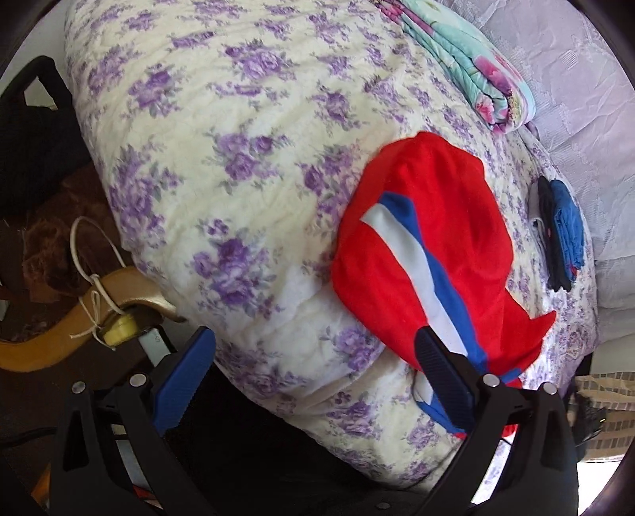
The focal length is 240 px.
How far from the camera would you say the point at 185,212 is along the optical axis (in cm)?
12.9

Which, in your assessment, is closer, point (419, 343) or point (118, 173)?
point (419, 343)

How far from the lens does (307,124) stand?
163mm

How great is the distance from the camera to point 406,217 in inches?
4.76

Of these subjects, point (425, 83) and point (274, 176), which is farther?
point (425, 83)

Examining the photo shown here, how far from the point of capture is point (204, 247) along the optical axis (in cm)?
13.2

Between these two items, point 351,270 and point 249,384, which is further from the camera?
point 249,384

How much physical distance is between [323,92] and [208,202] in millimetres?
144

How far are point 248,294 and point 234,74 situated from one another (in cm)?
17.1

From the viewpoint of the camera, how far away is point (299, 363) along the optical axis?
0.149m

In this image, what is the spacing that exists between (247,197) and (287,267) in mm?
48

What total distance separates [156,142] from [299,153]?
99 mm

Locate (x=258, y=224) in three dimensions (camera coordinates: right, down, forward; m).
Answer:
(-0.032, -0.022, 0.140)

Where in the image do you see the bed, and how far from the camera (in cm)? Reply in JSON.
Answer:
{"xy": [238, 167], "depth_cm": 13.8}

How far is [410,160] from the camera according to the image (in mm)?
135

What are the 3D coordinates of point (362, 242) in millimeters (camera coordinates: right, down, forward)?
(25, -10, 122)

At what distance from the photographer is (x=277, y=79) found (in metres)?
0.161

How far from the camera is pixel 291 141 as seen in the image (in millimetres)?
153
